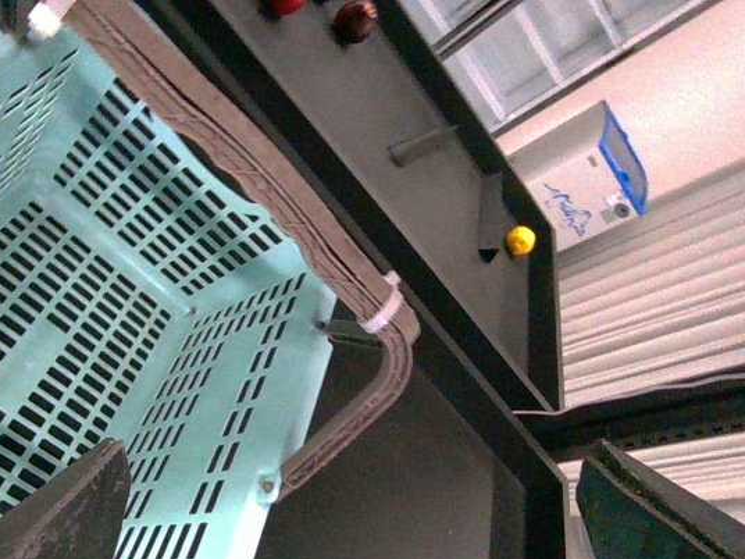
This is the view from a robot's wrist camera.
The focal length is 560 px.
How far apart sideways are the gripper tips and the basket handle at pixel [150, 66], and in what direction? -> left 7.0 cm
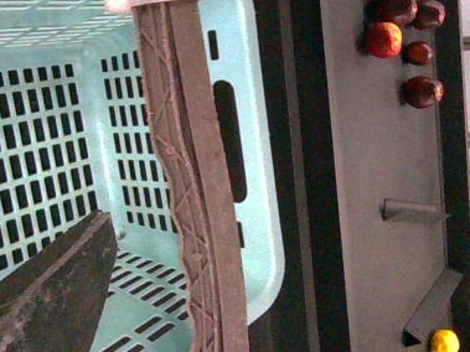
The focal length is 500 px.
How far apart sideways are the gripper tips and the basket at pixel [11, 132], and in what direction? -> left 23.1 cm
